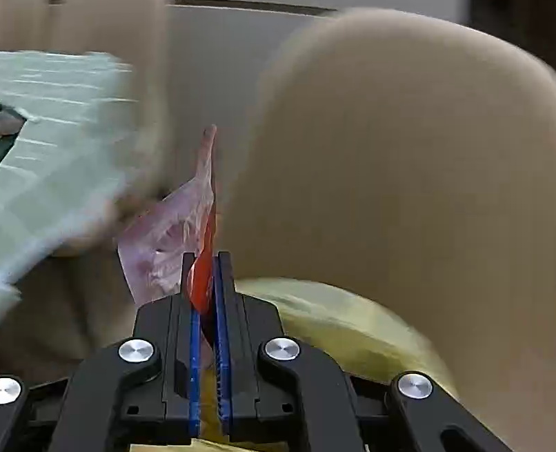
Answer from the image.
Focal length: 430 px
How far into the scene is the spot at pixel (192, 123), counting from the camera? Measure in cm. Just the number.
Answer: 133.6
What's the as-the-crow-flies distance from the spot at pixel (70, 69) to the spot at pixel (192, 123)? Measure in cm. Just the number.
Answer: 79.9
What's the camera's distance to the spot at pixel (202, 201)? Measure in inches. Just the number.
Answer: 5.4
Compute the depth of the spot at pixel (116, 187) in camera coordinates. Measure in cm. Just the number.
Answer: 43.6
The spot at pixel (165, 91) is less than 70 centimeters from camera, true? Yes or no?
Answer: No.
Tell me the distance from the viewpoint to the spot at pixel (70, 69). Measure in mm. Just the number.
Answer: 544
